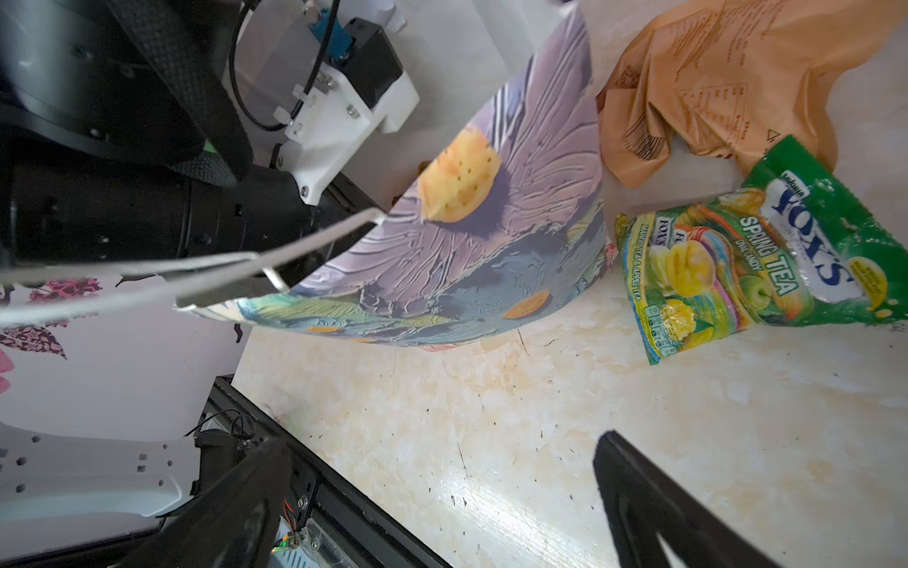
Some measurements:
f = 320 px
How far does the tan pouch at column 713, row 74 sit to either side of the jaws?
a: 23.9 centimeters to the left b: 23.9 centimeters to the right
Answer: b
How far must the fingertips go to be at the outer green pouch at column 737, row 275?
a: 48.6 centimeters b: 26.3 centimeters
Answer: b
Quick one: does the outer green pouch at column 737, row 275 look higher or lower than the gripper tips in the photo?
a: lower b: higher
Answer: b
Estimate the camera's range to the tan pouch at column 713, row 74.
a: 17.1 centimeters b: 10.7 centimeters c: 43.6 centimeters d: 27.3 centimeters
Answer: d
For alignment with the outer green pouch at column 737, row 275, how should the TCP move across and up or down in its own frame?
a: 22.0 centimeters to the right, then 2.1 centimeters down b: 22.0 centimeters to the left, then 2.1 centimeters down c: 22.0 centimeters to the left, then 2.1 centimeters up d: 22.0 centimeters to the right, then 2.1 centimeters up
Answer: a
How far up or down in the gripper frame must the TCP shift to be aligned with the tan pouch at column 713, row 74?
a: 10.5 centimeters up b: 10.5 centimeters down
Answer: a
